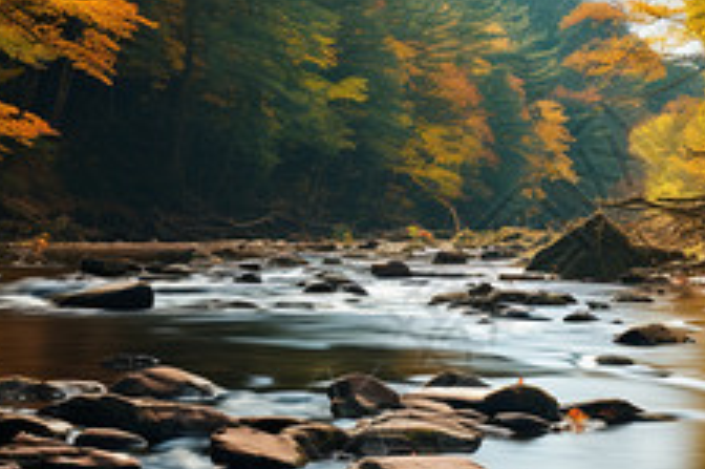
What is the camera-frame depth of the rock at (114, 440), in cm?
436.9
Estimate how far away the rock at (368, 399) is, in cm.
545.9
